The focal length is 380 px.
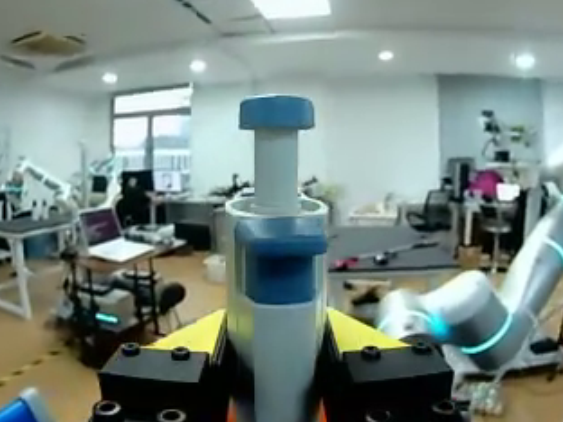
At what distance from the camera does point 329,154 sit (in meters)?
5.28

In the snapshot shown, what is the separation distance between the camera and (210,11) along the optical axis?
3087 mm

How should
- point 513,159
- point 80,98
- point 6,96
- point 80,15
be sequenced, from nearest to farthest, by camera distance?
point 513,159 → point 80,15 → point 6,96 → point 80,98

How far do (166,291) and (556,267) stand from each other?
1884 millimetres

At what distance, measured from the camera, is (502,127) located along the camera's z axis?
206.2 cm

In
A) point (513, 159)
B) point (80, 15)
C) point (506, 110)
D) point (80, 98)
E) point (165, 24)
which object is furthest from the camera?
point (80, 98)

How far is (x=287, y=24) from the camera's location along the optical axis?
3473mm

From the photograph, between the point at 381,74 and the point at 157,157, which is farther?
the point at 157,157

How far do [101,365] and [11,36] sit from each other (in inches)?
129.36

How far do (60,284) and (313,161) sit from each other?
11.880ft

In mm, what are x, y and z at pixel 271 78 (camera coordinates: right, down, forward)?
(-139, -1904, 5296)

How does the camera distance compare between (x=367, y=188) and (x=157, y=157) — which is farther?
(x=157, y=157)

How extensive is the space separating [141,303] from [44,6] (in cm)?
261.7

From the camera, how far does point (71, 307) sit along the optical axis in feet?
8.61

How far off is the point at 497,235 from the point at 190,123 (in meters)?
4.50

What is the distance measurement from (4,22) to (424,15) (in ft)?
13.09

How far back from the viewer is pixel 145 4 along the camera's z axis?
276.2cm

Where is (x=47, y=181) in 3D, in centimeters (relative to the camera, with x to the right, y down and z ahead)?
(-169.8, -17.8, 241.8)

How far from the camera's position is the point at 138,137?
5.70 meters

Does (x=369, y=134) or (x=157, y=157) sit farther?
(x=157, y=157)

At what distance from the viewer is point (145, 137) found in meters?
5.69

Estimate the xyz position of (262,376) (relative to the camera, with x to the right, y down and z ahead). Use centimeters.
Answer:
(-0.4, 4.0, 8.7)

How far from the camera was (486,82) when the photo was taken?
15.692ft
